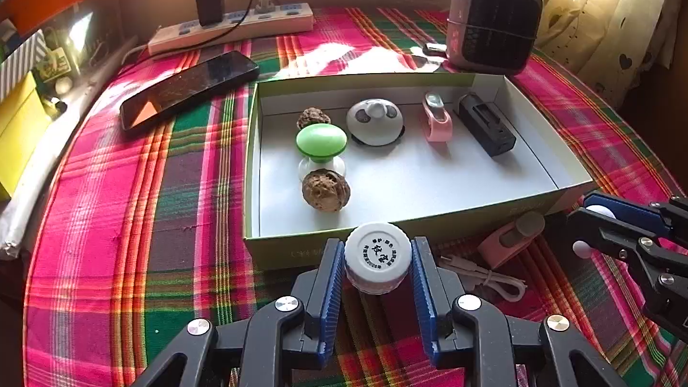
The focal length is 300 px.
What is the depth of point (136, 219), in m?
0.161
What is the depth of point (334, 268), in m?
0.099
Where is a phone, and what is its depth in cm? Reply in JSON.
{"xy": [188, 87], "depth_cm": 25.5}
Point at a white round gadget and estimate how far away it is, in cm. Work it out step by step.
Pixel: (374, 122)
Edges: (347, 126), (404, 119)
Size in pixels = sqrt((404 - 347)^2 + (126 - 119)^2) = 57 px
True size ≈ 4.6 cm
Depth = focal length * true size / size in pixels = 300 * 4.6 / 57 = 24.2 cm
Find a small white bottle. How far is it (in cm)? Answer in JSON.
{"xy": [378, 253], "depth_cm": 11.2}
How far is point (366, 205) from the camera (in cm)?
19.3
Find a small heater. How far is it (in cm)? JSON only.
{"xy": [494, 19], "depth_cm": 29.4}
